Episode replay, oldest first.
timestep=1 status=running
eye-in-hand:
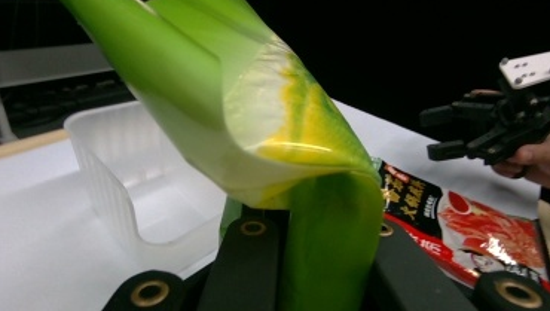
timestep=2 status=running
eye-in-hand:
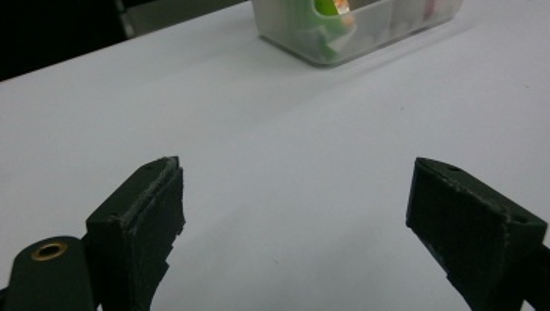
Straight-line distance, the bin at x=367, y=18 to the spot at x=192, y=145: 7.6 inches.
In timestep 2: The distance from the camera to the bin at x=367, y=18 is 11.5 inches.
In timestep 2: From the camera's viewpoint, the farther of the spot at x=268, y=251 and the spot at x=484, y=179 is the spot at x=484, y=179.
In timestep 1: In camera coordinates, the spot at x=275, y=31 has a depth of 64.6 inches.
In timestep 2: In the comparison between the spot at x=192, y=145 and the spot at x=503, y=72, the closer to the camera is the spot at x=192, y=145.
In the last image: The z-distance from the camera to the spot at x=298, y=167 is 8.5 inches.
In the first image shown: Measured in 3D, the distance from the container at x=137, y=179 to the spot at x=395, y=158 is 14.3 inches.
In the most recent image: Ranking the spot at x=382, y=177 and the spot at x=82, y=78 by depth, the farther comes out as the spot at x=82, y=78.
